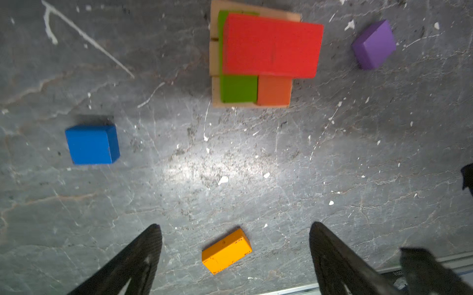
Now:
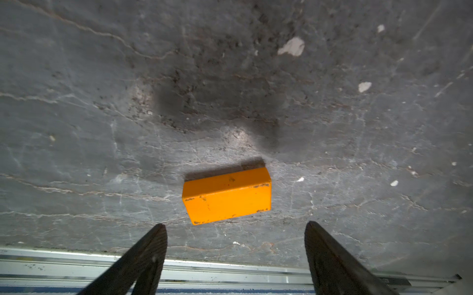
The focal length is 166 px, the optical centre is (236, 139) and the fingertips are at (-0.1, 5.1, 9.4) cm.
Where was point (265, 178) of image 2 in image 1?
[240, 235]
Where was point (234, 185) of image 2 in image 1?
[225, 245]
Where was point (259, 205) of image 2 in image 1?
[244, 251]
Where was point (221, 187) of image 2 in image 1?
[219, 248]
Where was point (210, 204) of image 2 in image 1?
[217, 260]
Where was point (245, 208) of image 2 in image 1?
[237, 255]
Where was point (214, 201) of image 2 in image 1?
[218, 257]
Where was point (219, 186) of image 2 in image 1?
[218, 248]
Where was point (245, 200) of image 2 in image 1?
[235, 251]
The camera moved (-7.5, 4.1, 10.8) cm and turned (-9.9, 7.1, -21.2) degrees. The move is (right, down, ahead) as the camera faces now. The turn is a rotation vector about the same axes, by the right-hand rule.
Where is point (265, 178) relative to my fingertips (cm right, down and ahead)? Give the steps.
In image 1: (240, 235)
Lens distortion: small
Corrected for the turn = (240, 235) rotated by (9.9, -7.1, 21.2) degrees = (192, 193)
Shift in x = 192 - 265 = -73 px
Pixels from centre = 192 - 236 = -44 px
Depth = (focal length * move right - pixels from centre * move ahead) / shift = (166 * (-7.5) - (-44) * 10.8) / (-73) = (-1245 - (-475.2)) / (-73) = -769.8 / (-73) = 10.5 cm
Right of the camera ≈ 1.8 cm
Down from the camera ≈ 2.3 cm
From the fingertips = (right, down, depth) - fingertips = (1.8, 2.3, 10.5) - (-0.1, 5.1, 9.4) = (1.9, -2.8, 1.1) cm
Between the fingers? no
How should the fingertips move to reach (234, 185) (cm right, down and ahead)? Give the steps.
In image 1: (225, 245)
Lens distortion: small
Corrected for the turn = (225, 245) rotated by (9.9, -7.1, 21.2) degrees = (176, 197)
Shift in x = 176 - 234 = -58 px
Pixels from centre = 176 - 236 = -60 px
Depth = (focal length * move right - pixels from centre * move ahead) / shift = (166 * (-7.5) - (-60) * 10.8) / (-58) = (-1245 - (-648)) / (-58) = -597 / (-58) = 10.3 cm
Right of the camera = (x - centre x) * depth / focal length = (234 - 236) * 10.3 / 166 = -0.1 cm
Down from the camera = (y - centre y) * depth / focal length = (185 - 139) * 10.3 / 166 = 2.9 cm
From the fingertips = (right, down, depth) - fingertips = (-0.1, 2.9, 10.3) - (-0.1, 5.1, 9.4) = (0.0, -2.2, 0.9) cm
Between the fingers? no
